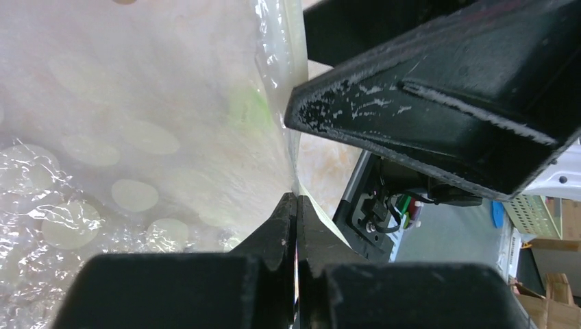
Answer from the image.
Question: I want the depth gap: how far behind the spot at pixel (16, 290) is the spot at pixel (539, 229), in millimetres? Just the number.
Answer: 561

